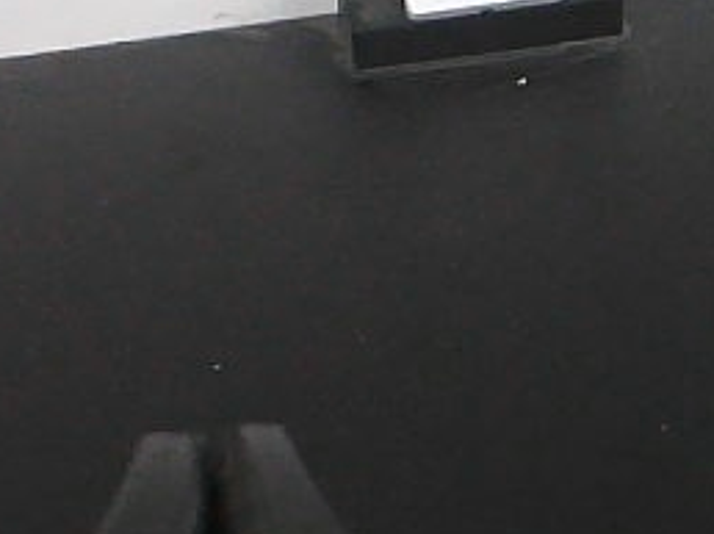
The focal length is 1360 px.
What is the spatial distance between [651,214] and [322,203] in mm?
146

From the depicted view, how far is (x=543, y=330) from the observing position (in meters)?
0.539

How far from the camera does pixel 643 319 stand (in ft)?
1.773

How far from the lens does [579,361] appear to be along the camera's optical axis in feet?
1.712

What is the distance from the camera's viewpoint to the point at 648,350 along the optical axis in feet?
1.718

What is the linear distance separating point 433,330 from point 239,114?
224 millimetres

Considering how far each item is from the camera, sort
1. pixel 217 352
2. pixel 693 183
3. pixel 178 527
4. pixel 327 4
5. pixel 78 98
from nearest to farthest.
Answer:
1. pixel 178 527
2. pixel 217 352
3. pixel 693 183
4. pixel 78 98
5. pixel 327 4

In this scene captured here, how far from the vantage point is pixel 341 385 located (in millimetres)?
520

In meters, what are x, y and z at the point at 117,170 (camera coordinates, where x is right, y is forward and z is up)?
(-0.121, 0.680, 0.049)

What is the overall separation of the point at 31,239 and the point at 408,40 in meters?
0.241

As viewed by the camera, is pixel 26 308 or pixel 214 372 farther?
pixel 26 308

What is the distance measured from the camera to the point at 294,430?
50.0cm

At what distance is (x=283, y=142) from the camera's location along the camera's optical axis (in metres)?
0.687

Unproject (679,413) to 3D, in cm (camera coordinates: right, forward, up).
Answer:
(11.1, 49.3, -5.0)

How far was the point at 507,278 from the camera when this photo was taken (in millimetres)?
570

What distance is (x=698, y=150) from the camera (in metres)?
0.645

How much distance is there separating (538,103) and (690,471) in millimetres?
274

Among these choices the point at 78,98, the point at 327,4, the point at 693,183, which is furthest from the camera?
the point at 327,4

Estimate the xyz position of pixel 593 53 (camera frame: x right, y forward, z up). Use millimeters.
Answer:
(126, 741, 115)

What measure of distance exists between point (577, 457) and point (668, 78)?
29.3cm

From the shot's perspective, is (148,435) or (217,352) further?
(217,352)

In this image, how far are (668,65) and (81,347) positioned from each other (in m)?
0.348

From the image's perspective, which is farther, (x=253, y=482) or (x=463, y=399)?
(x=463, y=399)
